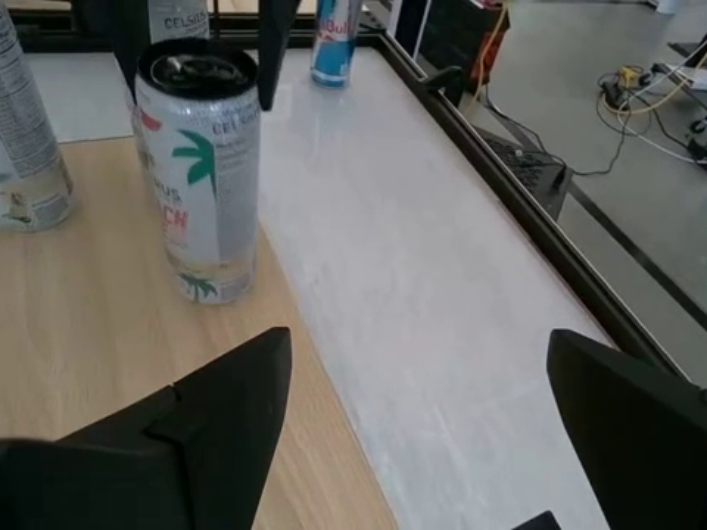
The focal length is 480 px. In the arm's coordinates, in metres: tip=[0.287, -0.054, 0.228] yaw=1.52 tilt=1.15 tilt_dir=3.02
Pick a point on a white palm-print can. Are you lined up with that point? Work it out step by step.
White palm-print can: pixel (202, 178)
Going straight down, the gripper lands: below the image
Error right in the image ≈ -0.095 m
Error up in the image ≈ 0.144 m
Image right, in the arm's axes = (cos(yaw), sin(yaw)) = (cos(1.52), sin(1.52)) = (0.051, 0.999)
Image up, in the arm's axes = (-sin(yaw), cos(yaw)) = (-0.999, 0.051)
Move = error right × image right + error up × image up = -0.095 × (0.051, 0.999) + 0.144 × (-0.999, 0.051) = (-0.149, -0.088) m
Target = tip + move = (0.287, -0.054) + (-0.149, -0.088) = (0.138, -0.142) m
Distance to move = √((-0.149)² + (-0.088)²) = 0.173 m
Lined up (within 0.02 m)? 0.173 ≥ 0.02, so no
